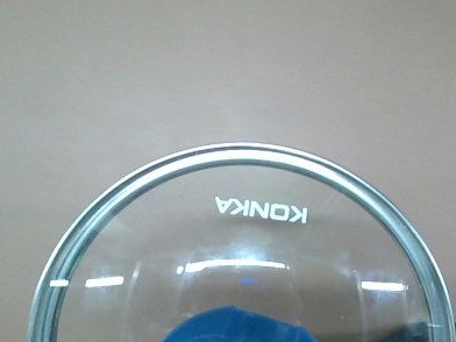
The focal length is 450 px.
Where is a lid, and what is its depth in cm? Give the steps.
Position in the image: (265, 230)
Edges: (38, 287), (448, 301)
Size in the image = √((448 − 38)² + (301 − 287)²) = 410 px
Physical size ≈ 17.1 cm
Depth = focal length × physical size ÷ size in the image = 450 × 17.1 ÷ 410 = 18.8 cm
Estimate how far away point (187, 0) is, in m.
0.34
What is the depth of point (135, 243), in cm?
23.1
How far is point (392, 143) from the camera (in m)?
0.35
